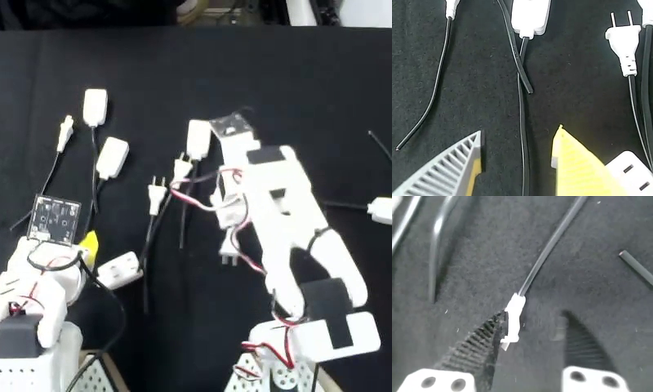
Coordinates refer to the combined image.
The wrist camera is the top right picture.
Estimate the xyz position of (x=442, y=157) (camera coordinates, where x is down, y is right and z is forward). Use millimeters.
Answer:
(24, -32, 103)

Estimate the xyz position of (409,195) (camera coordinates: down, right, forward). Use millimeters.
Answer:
(33, -38, 84)

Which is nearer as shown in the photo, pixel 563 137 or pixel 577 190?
pixel 577 190

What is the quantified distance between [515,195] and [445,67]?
0.121m

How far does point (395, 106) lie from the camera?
0.214 m

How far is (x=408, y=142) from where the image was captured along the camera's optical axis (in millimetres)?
202

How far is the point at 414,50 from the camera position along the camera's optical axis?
0.759ft

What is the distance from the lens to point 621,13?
0.226 m

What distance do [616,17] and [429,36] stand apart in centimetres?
16.7

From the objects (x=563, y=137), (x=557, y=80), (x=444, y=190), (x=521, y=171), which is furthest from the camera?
(x=557, y=80)

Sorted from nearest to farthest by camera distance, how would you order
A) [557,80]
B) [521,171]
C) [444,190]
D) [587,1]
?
[444,190] < [521,171] < [557,80] < [587,1]

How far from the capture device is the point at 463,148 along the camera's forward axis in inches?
4.41

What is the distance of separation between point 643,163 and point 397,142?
183mm

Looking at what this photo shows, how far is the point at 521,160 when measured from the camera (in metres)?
0.191

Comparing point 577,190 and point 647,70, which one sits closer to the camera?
point 577,190

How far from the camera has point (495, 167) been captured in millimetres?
191

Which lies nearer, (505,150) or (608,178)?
(608,178)

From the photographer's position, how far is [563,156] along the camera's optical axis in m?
0.112

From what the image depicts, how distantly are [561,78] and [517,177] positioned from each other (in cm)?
8.4

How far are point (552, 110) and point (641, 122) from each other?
0.062 metres

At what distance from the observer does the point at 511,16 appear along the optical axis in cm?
23.5

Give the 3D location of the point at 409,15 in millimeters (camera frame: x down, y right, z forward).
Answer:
(-82, -112, 247)
